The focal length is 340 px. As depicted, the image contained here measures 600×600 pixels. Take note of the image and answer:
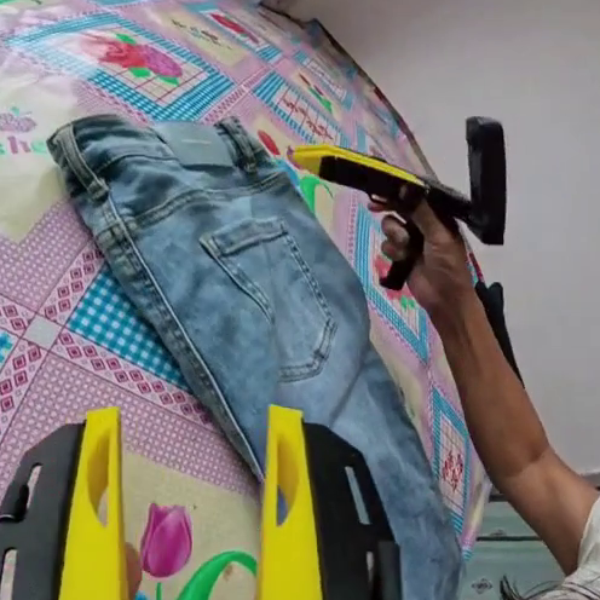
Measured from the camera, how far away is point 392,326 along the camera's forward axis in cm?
56.1

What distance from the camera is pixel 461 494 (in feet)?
2.06

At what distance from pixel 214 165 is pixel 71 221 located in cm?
15.8

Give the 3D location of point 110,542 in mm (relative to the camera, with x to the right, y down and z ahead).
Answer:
(-40, 52, 53)

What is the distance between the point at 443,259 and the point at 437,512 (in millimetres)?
326

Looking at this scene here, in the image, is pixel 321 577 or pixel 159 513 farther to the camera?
pixel 159 513

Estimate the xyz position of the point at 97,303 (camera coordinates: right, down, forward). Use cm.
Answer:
(-13.9, -0.5, 21.2)

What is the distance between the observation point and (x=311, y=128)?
684mm

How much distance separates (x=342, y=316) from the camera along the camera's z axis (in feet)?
1.25

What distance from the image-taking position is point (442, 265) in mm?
344

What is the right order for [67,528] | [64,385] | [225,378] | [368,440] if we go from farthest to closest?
[368,440]
[225,378]
[64,385]
[67,528]

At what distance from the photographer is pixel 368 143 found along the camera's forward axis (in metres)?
0.98

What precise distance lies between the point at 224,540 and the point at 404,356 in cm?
43.0

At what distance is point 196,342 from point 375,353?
226mm

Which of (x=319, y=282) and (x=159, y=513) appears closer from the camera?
(x=159, y=513)

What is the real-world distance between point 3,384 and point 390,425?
0.38m

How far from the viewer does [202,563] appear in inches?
7.14

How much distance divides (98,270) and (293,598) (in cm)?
24.2

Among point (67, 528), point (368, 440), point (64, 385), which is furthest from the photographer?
point (368, 440)

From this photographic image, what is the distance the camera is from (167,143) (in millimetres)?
303

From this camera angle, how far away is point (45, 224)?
0.21m

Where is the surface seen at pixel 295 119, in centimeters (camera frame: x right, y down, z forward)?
(1.1, -35.2, 64.7)

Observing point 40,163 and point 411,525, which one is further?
point 411,525
